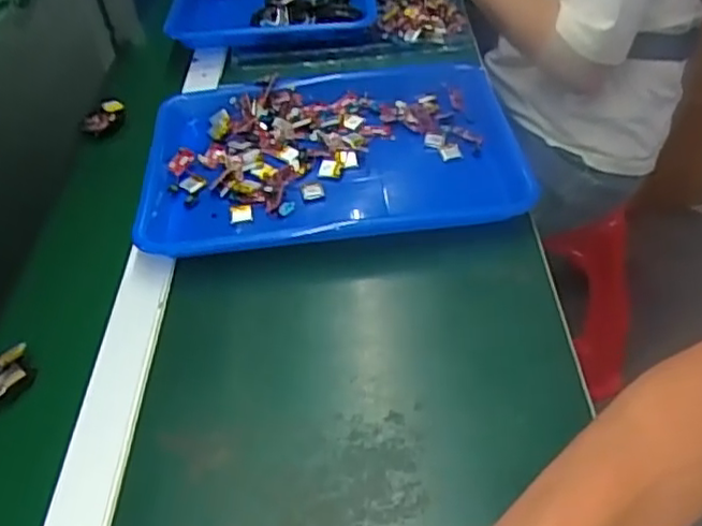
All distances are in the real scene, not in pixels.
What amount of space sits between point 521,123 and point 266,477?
0.706 meters

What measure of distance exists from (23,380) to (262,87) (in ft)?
1.208

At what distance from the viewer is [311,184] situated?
63.4 centimetres

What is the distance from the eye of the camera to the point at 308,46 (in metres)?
0.817

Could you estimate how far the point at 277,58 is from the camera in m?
0.829

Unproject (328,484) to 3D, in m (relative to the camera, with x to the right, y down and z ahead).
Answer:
(-0.013, 0.134, 0.426)

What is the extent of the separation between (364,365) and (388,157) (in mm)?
251

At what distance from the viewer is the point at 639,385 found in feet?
1.319

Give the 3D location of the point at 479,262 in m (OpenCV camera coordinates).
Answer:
(0.102, 0.000, 0.558)

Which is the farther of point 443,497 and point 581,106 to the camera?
point 581,106

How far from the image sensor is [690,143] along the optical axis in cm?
147.7

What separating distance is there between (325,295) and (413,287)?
7.0 centimetres

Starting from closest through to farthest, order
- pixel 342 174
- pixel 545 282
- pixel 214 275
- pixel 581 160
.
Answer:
pixel 545 282, pixel 214 275, pixel 342 174, pixel 581 160

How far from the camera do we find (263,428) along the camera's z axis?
0.462 m

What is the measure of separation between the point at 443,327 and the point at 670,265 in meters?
1.147

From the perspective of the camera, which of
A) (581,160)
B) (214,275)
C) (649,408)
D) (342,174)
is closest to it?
(649,408)

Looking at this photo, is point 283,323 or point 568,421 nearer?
point 568,421

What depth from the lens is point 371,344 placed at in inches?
19.87

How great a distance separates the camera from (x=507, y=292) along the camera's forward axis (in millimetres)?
525

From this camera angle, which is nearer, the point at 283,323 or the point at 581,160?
the point at 283,323

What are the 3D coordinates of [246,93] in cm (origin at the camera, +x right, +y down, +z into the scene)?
(-10.7, -17.2, 71.7)

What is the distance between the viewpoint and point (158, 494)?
0.427 m

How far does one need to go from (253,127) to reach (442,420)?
37.6 centimetres
